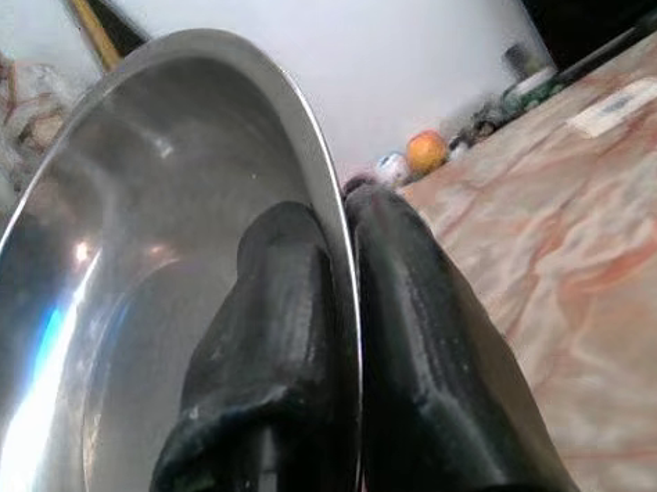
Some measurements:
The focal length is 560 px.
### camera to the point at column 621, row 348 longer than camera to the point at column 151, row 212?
yes

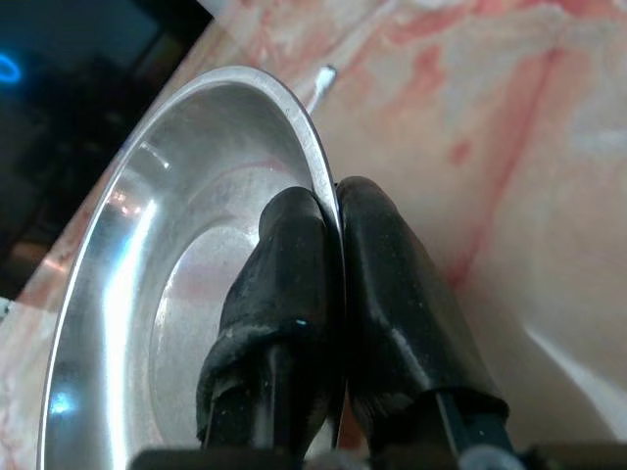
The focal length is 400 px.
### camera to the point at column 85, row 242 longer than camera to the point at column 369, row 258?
yes

